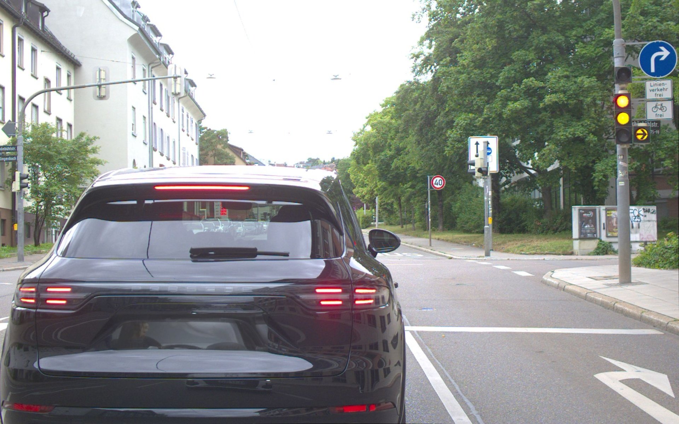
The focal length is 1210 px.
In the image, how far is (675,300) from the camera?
16.7 meters

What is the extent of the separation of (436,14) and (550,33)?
503 inches

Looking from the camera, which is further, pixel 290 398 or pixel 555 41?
pixel 555 41

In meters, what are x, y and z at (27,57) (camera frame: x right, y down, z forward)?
(-14.14, -6.85, 55.40)

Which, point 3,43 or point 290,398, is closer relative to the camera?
point 290,398

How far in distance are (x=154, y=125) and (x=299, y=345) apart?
71448 mm

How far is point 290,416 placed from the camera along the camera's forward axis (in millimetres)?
5303

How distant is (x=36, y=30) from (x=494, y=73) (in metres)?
24.2

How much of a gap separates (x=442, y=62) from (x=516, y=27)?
24.9ft

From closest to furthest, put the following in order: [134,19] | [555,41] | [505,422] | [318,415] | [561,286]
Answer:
1. [318,415]
2. [505,422]
3. [561,286]
4. [555,41]
5. [134,19]

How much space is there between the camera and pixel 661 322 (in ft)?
48.1

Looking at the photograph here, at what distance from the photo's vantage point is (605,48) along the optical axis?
41365 millimetres

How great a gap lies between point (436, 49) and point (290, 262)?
5837 cm

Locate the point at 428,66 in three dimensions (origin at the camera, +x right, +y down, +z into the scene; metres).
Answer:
(3.99, -6.13, 53.08)

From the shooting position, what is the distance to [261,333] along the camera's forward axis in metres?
5.32

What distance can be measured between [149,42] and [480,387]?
63.3 metres

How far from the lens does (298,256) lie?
17.8ft

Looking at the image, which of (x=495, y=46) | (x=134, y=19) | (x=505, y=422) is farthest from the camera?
(x=134, y=19)

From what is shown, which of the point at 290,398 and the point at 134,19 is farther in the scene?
the point at 134,19

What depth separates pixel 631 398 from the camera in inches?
371

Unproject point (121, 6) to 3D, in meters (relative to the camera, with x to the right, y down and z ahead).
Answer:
(-12.22, -11.37, 68.77)

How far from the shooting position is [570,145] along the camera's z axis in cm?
4251

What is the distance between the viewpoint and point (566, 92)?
47.1 meters
